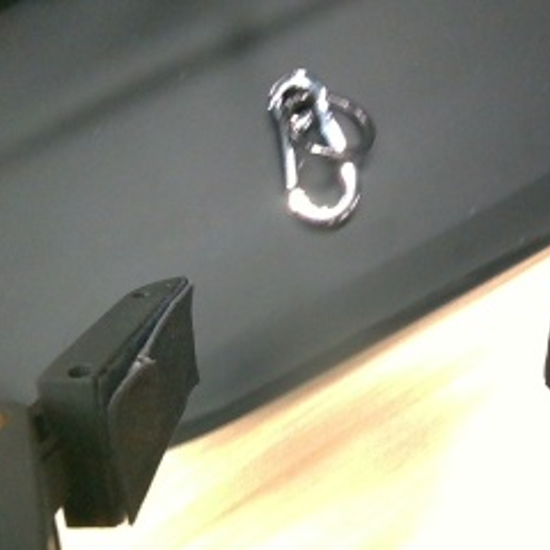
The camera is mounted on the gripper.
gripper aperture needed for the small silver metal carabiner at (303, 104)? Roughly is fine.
about 0.03 metres
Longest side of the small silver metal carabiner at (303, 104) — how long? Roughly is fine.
about 0.05 metres
